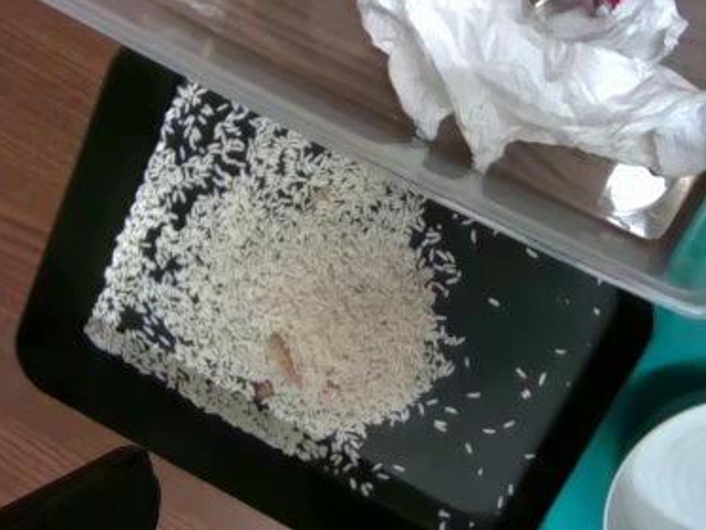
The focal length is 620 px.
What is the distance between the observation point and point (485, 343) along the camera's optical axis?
30.7 cm

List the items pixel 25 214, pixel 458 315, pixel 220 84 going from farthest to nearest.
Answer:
pixel 25 214 → pixel 458 315 → pixel 220 84

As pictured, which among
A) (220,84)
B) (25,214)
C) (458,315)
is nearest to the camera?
(220,84)

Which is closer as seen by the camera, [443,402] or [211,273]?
[443,402]

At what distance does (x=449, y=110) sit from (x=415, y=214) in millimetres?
58

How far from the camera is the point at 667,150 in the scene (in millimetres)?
232

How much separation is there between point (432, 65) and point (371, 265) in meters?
0.11

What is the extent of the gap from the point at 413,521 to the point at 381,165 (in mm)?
209

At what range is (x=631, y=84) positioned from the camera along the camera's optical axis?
22.5 cm

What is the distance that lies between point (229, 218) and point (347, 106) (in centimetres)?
8.6

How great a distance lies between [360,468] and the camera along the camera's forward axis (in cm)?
33.9

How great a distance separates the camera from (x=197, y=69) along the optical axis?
23.5cm

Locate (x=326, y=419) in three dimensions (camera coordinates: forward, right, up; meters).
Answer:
(0.339, -0.013, -0.083)

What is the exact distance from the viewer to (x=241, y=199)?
0.33 m

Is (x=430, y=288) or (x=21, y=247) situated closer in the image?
(x=430, y=288)

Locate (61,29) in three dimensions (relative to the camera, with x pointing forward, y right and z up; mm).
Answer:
(352, -151, 125)

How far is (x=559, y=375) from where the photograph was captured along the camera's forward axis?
29.8 cm

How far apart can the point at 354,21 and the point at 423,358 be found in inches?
6.74

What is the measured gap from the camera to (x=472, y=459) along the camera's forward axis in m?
0.32

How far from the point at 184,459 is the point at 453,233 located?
184 mm

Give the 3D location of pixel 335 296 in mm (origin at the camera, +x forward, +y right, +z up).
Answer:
(326, -8, -16)

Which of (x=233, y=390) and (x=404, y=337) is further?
(x=233, y=390)

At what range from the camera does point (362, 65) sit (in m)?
0.30
